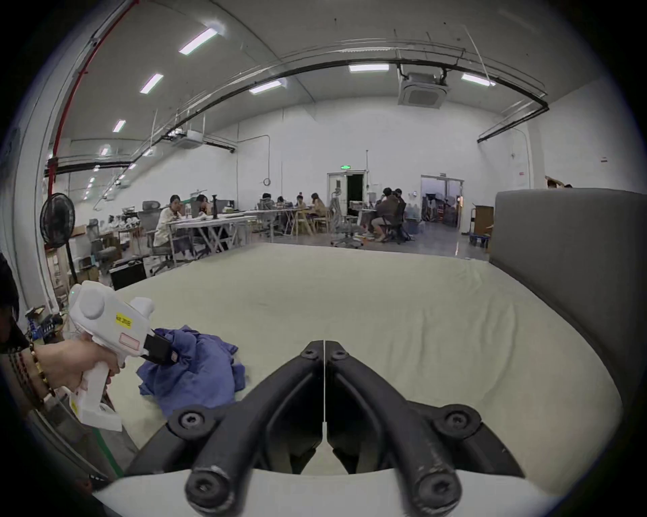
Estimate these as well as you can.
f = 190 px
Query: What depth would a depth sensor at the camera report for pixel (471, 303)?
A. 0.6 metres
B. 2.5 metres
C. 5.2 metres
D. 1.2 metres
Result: A
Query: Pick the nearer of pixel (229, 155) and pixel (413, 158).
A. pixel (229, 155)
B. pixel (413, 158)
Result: B
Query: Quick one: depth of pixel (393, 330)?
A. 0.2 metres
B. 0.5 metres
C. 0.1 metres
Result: B
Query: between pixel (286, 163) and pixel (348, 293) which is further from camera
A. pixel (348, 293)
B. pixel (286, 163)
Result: B
